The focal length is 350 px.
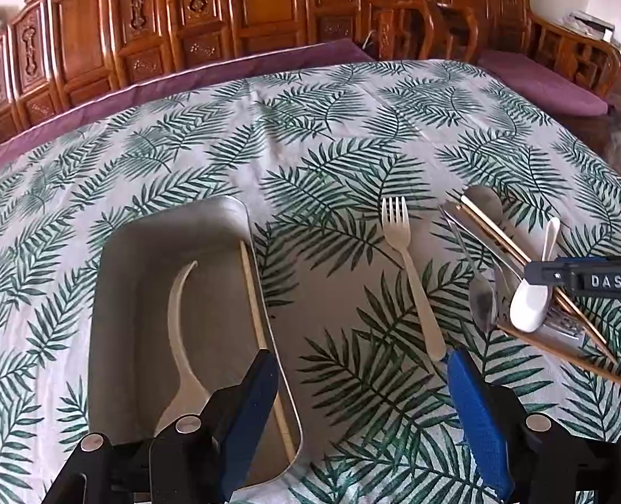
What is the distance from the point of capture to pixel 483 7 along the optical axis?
42.83 inches

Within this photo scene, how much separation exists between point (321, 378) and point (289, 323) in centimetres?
4.9

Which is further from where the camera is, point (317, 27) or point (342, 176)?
point (317, 27)

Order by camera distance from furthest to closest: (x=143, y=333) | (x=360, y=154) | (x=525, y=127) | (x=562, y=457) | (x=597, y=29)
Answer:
(x=597, y=29) > (x=525, y=127) > (x=360, y=154) > (x=143, y=333) > (x=562, y=457)

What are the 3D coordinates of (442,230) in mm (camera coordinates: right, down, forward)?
(122, -21, 308)

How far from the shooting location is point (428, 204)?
1.094ft

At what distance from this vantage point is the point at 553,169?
375 mm

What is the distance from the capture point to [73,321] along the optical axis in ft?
0.868

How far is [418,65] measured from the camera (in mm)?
624

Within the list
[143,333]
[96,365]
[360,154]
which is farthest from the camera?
[360,154]

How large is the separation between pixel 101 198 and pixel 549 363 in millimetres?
502

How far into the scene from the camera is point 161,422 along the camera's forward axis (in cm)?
20.2

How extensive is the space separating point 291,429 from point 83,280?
0.820 ft

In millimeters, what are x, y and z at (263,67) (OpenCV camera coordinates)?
(-164, -566, 972)

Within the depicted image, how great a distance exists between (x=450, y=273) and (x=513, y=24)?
1557 millimetres

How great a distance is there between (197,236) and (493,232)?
263mm

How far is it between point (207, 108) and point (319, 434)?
512 mm

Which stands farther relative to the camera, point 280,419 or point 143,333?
point 143,333

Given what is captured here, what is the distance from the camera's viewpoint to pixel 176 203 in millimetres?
358

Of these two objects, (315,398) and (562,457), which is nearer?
(562,457)

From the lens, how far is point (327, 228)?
317mm

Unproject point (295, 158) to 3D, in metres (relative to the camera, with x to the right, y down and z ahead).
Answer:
(-0.019, -0.109, 0.400)

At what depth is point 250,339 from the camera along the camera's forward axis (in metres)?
0.245
